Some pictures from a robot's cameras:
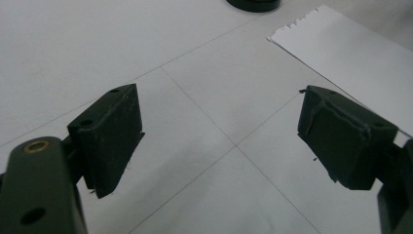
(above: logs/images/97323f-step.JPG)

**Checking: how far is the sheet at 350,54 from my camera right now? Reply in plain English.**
Its depth is about 20.8 cm.

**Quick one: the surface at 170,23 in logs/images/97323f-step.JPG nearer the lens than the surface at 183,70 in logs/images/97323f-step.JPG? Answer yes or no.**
no

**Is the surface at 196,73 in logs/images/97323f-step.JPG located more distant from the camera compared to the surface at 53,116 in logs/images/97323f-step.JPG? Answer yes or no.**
yes

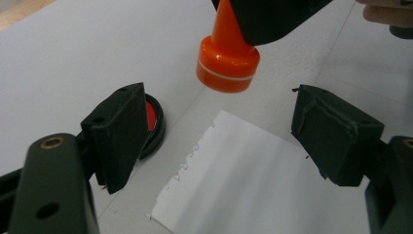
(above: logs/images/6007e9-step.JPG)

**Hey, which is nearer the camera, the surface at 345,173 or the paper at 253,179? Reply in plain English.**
Pretty sure it's the surface at 345,173.

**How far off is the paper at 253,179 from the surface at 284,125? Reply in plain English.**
5.8 cm or so.

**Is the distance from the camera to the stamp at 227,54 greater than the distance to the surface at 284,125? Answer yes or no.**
no

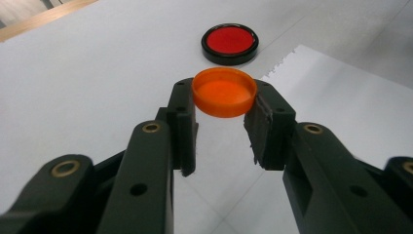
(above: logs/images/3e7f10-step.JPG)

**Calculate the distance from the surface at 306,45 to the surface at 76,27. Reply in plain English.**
It's about 32.9 cm.

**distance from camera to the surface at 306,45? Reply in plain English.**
26.0 cm or so.

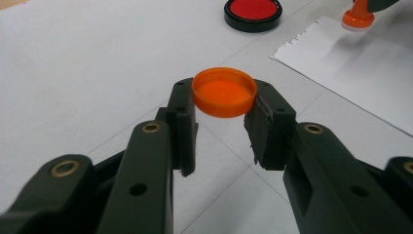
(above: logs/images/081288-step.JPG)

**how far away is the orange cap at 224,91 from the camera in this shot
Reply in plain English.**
Maybe 10.7 cm.

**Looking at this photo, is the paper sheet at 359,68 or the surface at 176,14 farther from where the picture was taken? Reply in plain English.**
The surface at 176,14 is the more distant one.

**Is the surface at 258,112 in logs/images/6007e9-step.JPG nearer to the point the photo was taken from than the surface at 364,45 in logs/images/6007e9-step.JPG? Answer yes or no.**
yes

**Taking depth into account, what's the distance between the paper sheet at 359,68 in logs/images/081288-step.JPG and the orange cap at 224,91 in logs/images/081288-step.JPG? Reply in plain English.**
roughly 17.6 cm

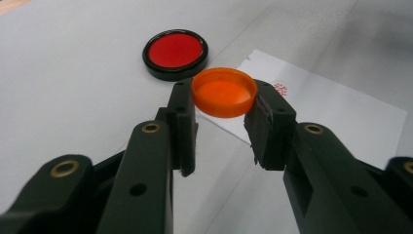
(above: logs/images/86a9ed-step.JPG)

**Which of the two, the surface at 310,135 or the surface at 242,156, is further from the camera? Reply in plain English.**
The surface at 242,156 is the more distant one.

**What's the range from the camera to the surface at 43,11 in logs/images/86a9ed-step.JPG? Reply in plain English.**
Estimated at 29.8 cm.

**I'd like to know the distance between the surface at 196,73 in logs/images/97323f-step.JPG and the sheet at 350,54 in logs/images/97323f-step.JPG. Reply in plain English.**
Around 15.7 cm, point to point.

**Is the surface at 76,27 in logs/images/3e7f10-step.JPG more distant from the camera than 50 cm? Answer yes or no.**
no

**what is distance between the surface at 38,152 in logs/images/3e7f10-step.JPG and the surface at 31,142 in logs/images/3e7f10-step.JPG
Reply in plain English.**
Straight line: 1.6 cm.

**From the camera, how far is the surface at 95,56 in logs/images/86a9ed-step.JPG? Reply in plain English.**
Maybe 23.8 cm.

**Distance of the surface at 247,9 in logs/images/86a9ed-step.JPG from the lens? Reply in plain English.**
Somewhere near 28.0 cm.

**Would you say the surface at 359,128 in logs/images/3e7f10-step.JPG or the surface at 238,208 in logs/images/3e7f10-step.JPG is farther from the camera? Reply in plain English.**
The surface at 359,128 in logs/images/3e7f10-step.JPG is deeper.

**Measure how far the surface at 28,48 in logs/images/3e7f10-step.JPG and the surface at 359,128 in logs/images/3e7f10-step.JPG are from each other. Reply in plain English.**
approx 41.2 cm

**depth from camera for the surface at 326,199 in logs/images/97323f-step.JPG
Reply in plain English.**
About 13.1 cm from the camera.

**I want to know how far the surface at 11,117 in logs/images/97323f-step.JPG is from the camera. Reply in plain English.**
Roughly 14.3 cm from the viewpoint.

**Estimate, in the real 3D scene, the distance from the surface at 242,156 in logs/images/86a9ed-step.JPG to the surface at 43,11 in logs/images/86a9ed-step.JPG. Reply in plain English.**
I'd say 34.4 cm.

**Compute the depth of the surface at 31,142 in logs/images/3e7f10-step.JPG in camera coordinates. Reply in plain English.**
19.8 cm from the camera.

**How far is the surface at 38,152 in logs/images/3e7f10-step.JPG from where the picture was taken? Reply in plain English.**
19.1 cm or so.

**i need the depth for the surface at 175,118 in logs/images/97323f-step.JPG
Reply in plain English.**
I'd estimate 15.3 cm.

